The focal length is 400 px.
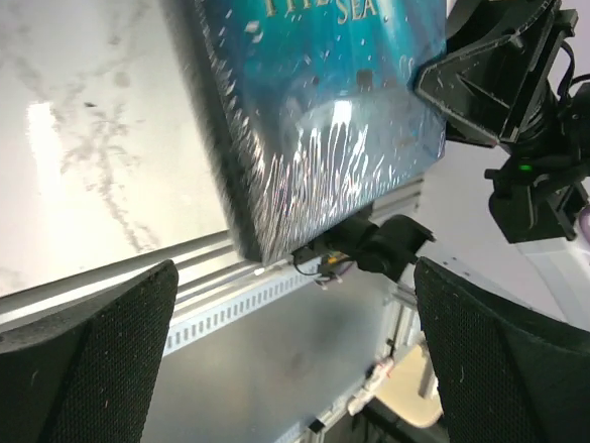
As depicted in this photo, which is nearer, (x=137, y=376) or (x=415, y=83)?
(x=137, y=376)

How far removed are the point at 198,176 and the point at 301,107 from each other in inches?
10.58

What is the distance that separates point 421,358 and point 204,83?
144.4 centimetres

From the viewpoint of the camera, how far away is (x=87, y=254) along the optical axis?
0.357 m

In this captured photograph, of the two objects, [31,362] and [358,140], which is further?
[358,140]

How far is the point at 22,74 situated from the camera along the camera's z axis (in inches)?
10.88

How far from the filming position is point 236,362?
57.5 centimetres

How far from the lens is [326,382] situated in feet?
2.741

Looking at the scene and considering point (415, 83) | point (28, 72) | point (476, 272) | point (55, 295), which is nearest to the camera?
point (415, 83)

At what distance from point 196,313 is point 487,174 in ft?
1.171

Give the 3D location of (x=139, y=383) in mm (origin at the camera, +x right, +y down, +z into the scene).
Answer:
(-46, 48, 116)

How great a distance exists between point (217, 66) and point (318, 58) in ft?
0.160

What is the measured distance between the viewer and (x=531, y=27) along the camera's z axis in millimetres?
241

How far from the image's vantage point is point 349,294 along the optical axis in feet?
2.530

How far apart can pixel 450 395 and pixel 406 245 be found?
0.434 meters

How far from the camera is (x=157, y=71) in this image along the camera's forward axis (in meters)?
0.347

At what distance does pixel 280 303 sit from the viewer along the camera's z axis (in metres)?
0.606

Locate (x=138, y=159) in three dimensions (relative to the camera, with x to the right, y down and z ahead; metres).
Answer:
(-0.144, -0.057, 0.363)

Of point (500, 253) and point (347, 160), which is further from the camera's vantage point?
point (500, 253)

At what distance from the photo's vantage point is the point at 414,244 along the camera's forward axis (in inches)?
21.14

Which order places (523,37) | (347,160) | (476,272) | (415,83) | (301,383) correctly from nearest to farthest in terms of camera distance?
1. (347,160)
2. (415,83)
3. (523,37)
4. (476,272)
5. (301,383)

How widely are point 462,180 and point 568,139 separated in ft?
1.662

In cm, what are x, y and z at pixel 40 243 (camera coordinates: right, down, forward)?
(-21.0, 1.8, 32.4)
